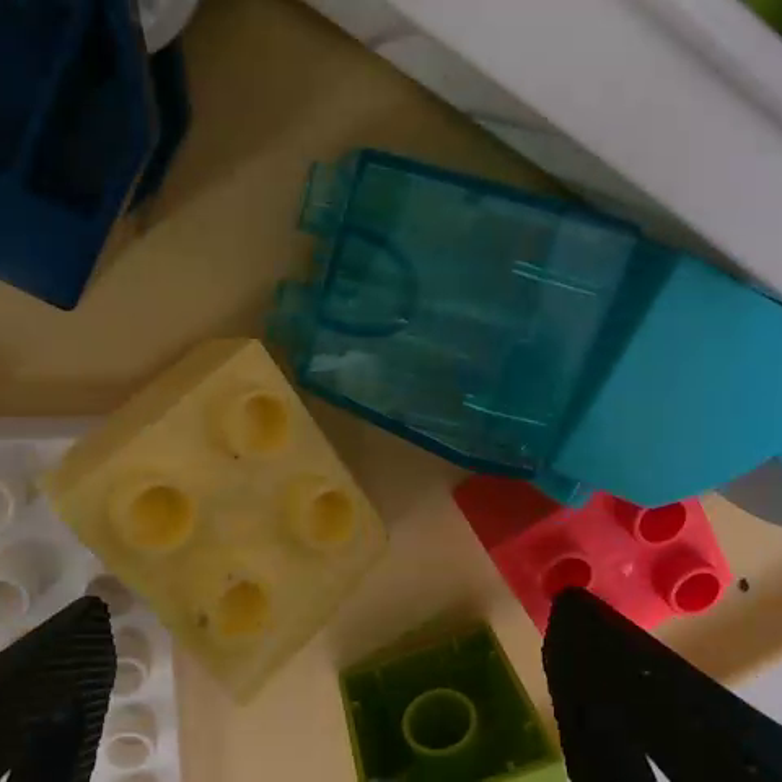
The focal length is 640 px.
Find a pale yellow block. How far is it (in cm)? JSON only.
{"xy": [219, 518], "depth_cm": 8.7}
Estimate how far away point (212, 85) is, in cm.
8.7
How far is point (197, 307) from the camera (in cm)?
9.8
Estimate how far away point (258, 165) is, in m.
0.091
